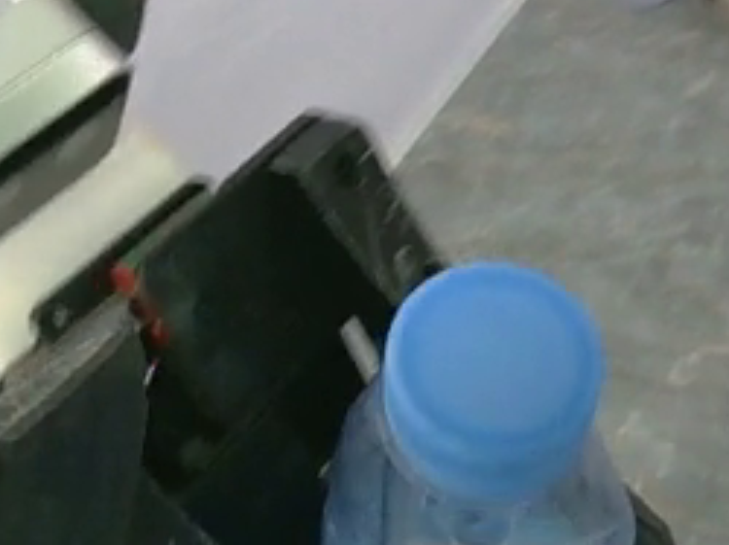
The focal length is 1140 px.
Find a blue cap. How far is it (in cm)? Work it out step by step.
Pixel: (494, 365)
Edges: (469, 497), (516, 265)
Size in the image = √((516 - 469)² + (497 - 265)²) = 237 px
Actual size ≈ 3.5 cm
Distance from the camera = focal length × actual size / size in the image = 1140 × 3.5 / 237 = 16.8 cm
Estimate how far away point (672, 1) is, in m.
0.776
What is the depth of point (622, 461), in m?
0.609
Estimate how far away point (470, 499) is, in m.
0.172
